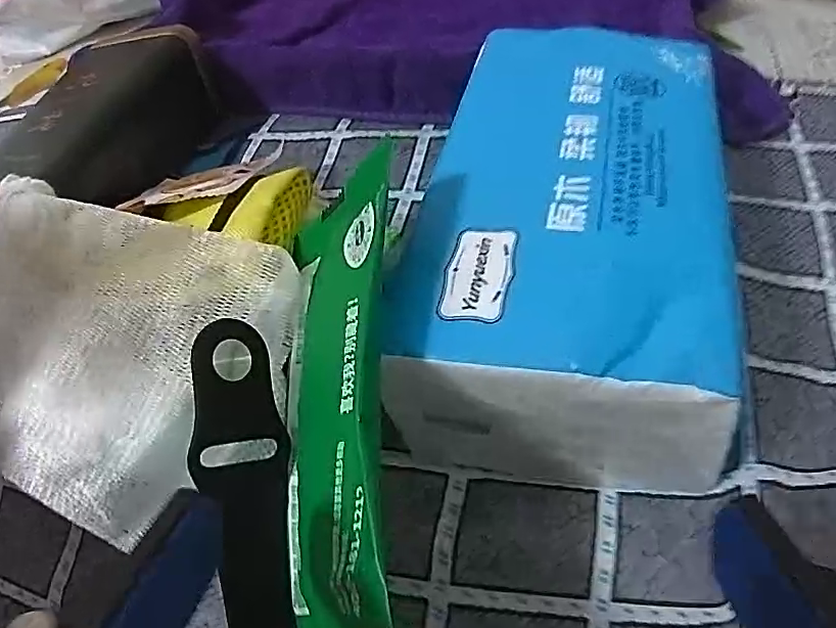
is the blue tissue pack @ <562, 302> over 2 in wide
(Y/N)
Y.
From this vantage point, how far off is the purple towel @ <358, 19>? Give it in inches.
14.2 in.
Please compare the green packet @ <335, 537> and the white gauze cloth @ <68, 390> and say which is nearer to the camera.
The green packet.
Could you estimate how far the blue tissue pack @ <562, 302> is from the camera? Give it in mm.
141 mm.
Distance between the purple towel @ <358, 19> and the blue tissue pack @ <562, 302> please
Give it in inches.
11.8 in.
